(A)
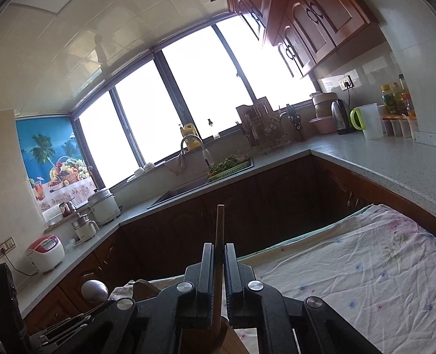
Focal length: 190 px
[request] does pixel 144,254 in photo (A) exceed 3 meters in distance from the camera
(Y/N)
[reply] N
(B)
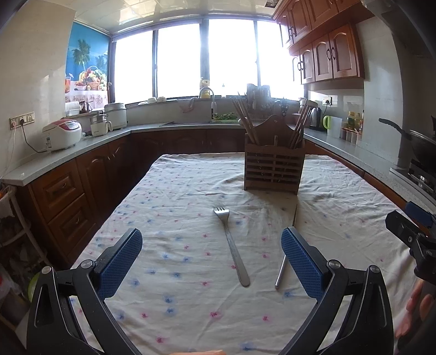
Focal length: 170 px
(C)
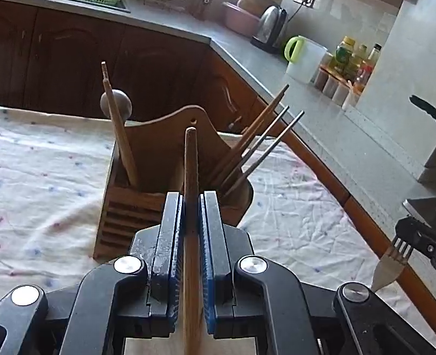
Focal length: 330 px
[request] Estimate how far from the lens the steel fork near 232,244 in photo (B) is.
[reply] about 0.25 meters
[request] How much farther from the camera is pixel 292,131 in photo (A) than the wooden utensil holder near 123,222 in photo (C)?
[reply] 1.06 meters
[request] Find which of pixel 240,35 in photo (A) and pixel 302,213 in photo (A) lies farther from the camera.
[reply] pixel 240,35 in photo (A)
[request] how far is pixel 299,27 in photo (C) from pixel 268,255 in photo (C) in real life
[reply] about 1.50 meters
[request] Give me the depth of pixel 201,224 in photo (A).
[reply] about 1.23 meters
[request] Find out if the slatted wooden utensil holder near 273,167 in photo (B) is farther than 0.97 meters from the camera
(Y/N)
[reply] N
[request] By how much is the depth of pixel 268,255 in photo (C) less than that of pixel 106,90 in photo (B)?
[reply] 1.26 meters
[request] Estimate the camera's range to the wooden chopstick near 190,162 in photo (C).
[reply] about 0.14 meters
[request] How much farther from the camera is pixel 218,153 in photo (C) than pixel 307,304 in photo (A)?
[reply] 0.32 meters
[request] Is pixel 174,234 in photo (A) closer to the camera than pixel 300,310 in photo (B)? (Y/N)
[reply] N
